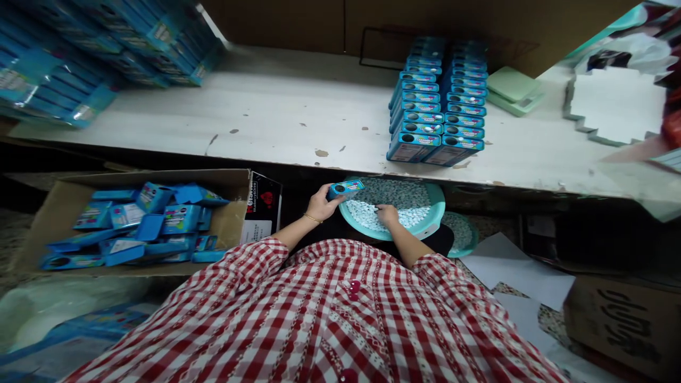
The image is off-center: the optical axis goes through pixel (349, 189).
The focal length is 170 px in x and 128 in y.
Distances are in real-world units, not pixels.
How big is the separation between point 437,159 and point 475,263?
3.435ft

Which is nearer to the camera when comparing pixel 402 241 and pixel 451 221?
pixel 402 241

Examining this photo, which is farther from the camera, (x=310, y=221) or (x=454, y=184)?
(x=454, y=184)

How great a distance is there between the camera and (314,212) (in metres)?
0.354

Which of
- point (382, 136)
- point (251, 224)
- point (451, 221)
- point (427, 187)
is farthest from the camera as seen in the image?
point (451, 221)

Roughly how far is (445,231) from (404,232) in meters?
0.260

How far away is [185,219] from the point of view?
1.498 feet

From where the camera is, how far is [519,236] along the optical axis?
3.437 feet

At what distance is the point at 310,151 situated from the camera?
415 millimetres

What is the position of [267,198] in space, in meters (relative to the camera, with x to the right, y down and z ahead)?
(-0.229, 0.034, 0.468)

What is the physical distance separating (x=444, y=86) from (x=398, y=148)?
0.262 metres

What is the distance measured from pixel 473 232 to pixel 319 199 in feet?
3.287

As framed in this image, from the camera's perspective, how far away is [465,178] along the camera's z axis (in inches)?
15.94

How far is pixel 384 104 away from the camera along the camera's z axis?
0.475 meters

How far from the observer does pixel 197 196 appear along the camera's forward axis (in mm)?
472

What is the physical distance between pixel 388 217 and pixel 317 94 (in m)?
0.500

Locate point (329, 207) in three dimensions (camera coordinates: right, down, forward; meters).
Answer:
(-0.045, 0.052, 0.373)

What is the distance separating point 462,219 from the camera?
94.9cm

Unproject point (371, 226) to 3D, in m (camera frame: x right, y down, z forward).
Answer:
(0.069, 0.153, 0.516)

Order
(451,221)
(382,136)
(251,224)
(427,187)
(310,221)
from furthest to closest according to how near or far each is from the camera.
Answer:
(451,221) > (427,187) > (382,136) > (251,224) > (310,221)

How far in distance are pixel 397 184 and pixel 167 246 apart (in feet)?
2.221

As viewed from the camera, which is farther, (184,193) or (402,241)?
(184,193)

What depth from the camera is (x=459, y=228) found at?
92.2cm
